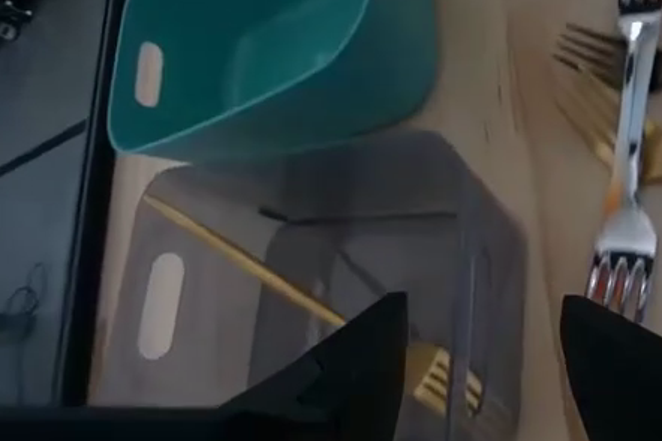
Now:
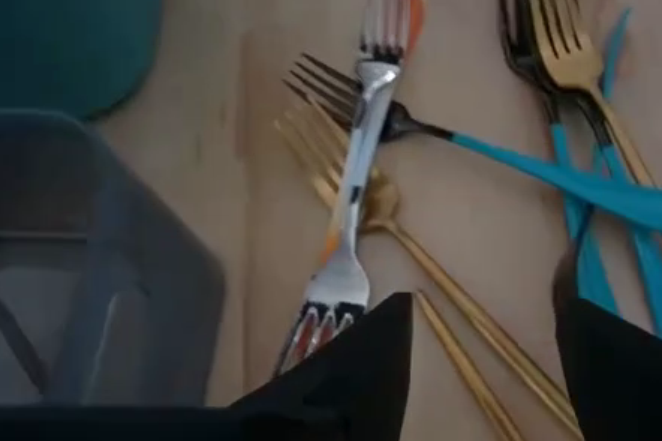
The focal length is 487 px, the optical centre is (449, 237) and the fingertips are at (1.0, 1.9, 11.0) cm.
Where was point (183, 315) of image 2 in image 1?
[505, 270]
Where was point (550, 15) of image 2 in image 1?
out of view
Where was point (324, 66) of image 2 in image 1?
[587, 32]
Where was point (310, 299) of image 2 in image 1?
[600, 250]
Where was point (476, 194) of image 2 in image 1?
out of view
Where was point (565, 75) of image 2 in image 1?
out of view
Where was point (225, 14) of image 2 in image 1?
[489, 4]
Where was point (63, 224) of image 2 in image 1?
[412, 204]
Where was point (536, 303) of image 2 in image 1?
out of view
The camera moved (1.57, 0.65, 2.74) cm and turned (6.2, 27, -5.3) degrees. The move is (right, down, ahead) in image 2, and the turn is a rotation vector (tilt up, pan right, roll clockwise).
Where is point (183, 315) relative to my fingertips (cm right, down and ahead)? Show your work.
Same point in image 1: (505, 270)
Lens distortion: small
With the camera's turn undone = (505, 270) rotated by (-6.2, -27, 5.3) degrees = (260, 322)
Parallax in x = 260 - 183 = 77 px
Pixels from centre = 260 - 449 = -189 px
Depth = (focal length * move right - pixels from centre * move ahead) / parallax = (487 * 1.57 - (-189) * 2.74) / 77 = (764.59 - (-517.86)) / 77 = 1282.45 / 77 = 16.7 cm
Right of the camera = (x - centre x) * depth / focal length = (183 - 449) * 16.7 / 487 = -9.1 cm
Down from the camera = (y - centre y) * depth / focal length = (315 - 237) * 16.7 / 487 = 2.7 cm
From the fingertips = (right, down, depth) - fingertips = (-9.1, 2.7, 16.7) - (1.0, 1.9, 11.0) = (-10.1, 0.8, 5.7) cm
Between the fingers? no
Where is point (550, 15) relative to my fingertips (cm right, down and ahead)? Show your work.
Same point in image 1: out of view, so can't triangulate
Estimated depth ~ 20.8 cm
Right of the camera = (x - centre x) * depth / focal length = (550 - 449) * 20.8 / 487 = 4.3 cm
Down from the camera = (y - centre y) * depth / focal length = (15 - 237) * 20.8 / 487 = -9.5 cm
From the fingertips = (right, down, depth) - fingertips = (4.3, -9.5, 20.8) - (1.0, 1.9, 11.0) = (3.3, -11.4, 9.8) cm
Between the fingers? no
